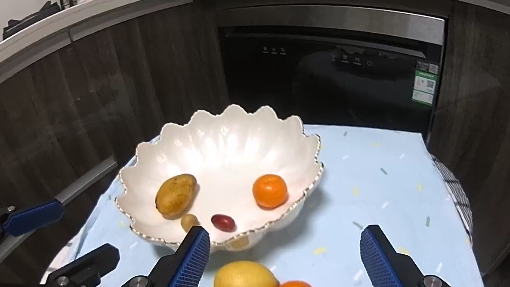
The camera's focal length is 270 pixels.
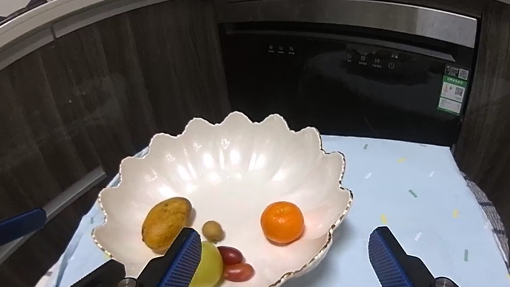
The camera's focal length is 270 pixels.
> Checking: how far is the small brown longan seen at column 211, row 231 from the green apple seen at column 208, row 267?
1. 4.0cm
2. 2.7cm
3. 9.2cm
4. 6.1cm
4.
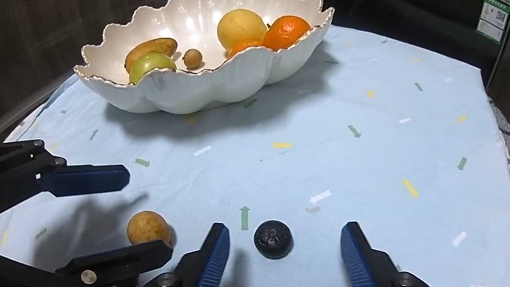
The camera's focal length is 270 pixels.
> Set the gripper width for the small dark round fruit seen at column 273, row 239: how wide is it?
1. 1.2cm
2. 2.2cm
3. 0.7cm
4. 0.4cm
2.
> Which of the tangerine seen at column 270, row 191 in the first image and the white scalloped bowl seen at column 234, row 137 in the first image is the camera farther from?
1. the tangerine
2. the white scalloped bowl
2.
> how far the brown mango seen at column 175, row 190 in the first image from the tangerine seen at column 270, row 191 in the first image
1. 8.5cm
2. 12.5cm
2.
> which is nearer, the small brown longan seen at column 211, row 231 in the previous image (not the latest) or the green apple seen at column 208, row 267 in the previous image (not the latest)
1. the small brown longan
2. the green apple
2.
